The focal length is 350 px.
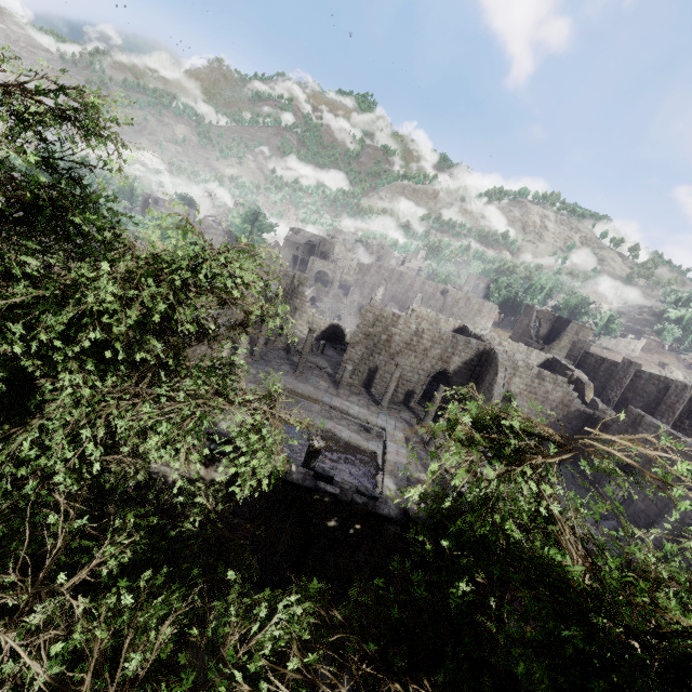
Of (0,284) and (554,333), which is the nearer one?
(0,284)

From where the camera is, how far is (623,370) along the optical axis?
107ft

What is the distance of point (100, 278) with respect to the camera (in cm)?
490

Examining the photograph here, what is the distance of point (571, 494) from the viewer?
380cm

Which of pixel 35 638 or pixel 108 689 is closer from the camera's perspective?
pixel 108 689

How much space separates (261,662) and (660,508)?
2557cm

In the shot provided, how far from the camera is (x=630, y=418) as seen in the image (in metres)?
23.7

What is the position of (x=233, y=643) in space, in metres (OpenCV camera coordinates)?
(-1.15, 3.04, 3.53)

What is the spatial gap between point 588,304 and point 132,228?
282 ft

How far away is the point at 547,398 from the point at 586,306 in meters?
63.0

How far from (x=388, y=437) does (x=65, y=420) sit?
60.1ft

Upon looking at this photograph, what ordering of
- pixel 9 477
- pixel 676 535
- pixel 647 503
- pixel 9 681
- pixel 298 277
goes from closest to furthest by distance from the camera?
pixel 9 681 → pixel 9 477 → pixel 676 535 → pixel 647 503 → pixel 298 277

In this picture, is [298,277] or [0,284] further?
[298,277]

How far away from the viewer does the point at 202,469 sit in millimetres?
9320

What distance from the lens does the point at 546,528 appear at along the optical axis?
12.3 feet

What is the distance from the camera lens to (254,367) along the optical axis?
25.3 m

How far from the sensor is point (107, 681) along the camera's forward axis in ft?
9.32

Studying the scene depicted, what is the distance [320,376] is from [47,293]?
24.1m

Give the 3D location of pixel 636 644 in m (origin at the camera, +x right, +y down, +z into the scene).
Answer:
(2.36, 2.43, 2.81)

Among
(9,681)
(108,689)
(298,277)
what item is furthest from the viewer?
(298,277)

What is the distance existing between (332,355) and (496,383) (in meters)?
15.9

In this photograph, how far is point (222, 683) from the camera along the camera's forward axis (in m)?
2.85

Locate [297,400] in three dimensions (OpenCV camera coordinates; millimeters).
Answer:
(-3268, 3709, 23500)
